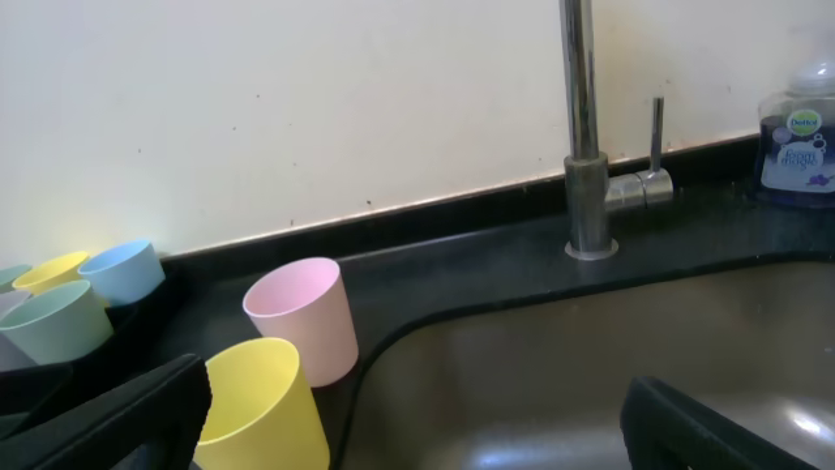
Right or left — which way should the gripper go to line up with the black tray near 80,377? left
left or right: which way does the yellow cup near 262,430 go to reach the green cup near 56,327? left
Considering only vertical motion in the image, which direction moves the gripper away from the yellow cup near 262,430? up
In this wrist-camera image, is the yellow cup near 262,430 closer to the camera than the black tray near 80,377 or farther from it? closer
Is 90 millimetres of forward travel too little to carry the fingertips to the point where they line up with the green cup near 56,327? (yes/no) yes
Looking at the picture, is the green cup near 56,327 down or up from the yellow cup near 262,430? Just say which. up
